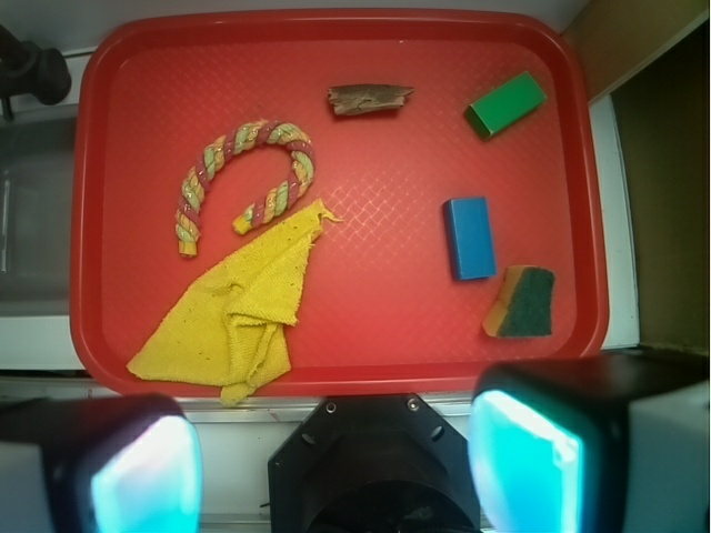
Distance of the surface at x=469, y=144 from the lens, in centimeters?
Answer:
29.7 centimeters or so.
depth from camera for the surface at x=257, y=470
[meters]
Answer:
The surface at x=257, y=470 sits about 0.274 meters away.
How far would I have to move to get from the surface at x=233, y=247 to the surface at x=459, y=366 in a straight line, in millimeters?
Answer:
196 millimeters or so.
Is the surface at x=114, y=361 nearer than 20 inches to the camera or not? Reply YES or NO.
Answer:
YES
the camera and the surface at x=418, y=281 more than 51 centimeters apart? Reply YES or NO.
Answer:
NO
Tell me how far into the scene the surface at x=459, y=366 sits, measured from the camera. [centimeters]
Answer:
I'd say 27.4 centimeters.
